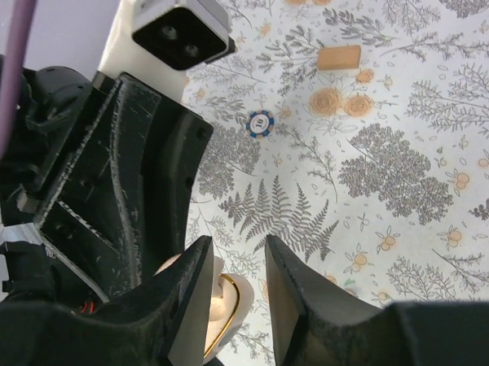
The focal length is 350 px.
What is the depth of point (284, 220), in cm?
43.0
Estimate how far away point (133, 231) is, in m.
0.174
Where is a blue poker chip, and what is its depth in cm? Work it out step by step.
Pixel: (259, 124)
Edge pixels: (246, 124), (274, 124)
Span in the image = 274 − 246 = 28 px
Real span ≈ 3.9 cm
Distance from the camera = focal length × real span ÷ span in the image = 350 × 3.9 ÷ 28 = 48.8 cm
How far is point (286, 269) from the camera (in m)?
0.102
